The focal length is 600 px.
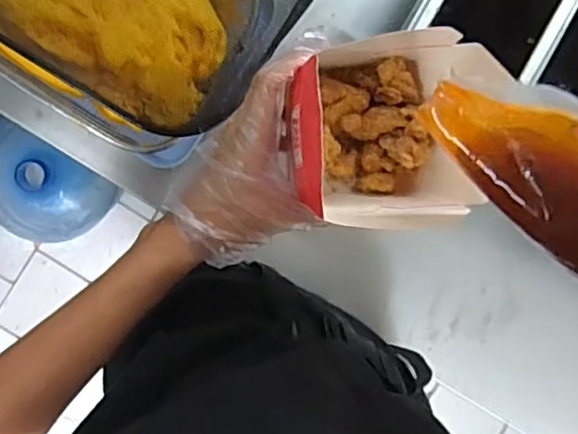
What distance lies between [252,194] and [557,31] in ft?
1.02

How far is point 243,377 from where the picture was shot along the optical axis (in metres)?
0.39

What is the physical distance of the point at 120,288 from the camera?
1.361 feet

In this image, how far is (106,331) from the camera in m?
0.41

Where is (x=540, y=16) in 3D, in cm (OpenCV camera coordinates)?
(21.2, -17.7, 54.7)

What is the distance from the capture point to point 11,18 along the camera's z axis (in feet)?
1.74

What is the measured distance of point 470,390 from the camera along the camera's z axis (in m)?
0.73

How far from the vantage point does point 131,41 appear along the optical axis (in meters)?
0.56

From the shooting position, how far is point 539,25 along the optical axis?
544mm

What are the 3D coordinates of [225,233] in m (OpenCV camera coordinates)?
(-0.046, 0.010, 0.416)

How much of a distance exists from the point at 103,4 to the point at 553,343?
592 mm

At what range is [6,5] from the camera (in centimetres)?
52.4

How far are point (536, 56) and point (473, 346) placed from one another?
1.084 feet

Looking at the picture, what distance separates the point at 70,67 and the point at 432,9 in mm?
338

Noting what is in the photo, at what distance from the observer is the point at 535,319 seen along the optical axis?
720 millimetres

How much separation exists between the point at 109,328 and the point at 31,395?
66 mm

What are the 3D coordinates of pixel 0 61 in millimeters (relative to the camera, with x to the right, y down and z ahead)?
(-285, -154, 546)
